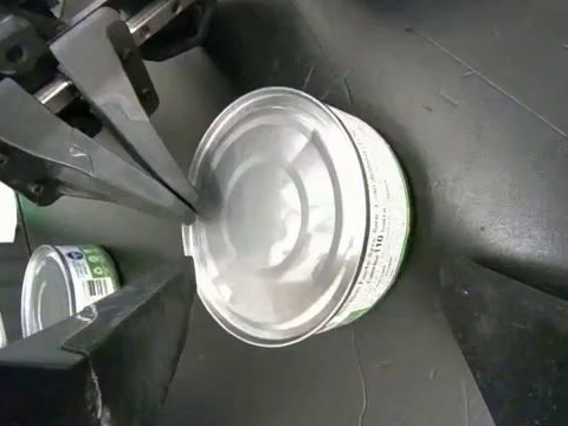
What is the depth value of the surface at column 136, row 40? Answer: 0.178 m or so.
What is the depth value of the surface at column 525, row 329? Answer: 0.073 m or so.
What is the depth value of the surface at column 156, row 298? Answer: 0.080 m or so.
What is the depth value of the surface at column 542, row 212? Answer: 0.107 m or so.
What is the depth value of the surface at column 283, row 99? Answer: 0.129 m or so.
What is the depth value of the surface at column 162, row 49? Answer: 0.210 m or so.
